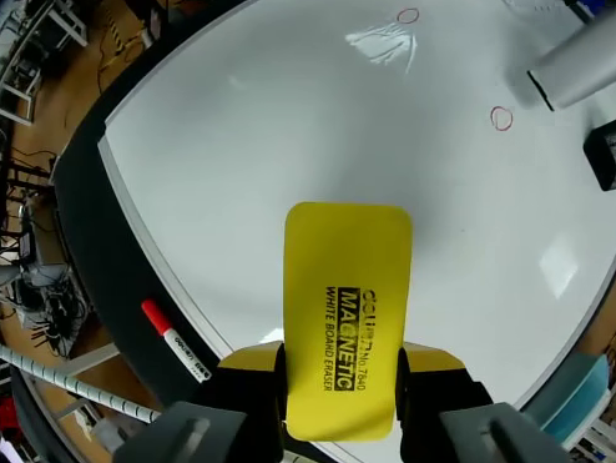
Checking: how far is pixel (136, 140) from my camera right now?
235 mm
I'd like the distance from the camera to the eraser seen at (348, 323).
90 mm
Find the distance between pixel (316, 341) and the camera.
90 mm
